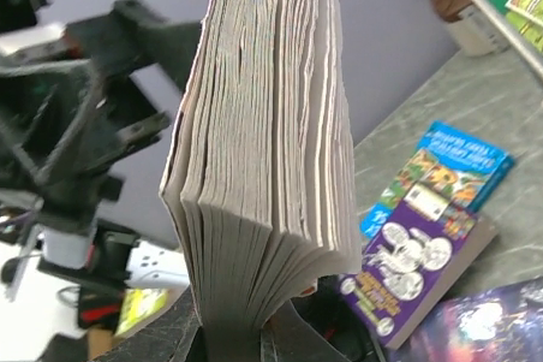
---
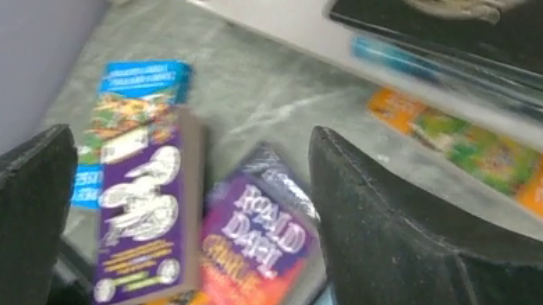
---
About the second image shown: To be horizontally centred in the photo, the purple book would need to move right.
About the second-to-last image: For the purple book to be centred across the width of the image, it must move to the left.
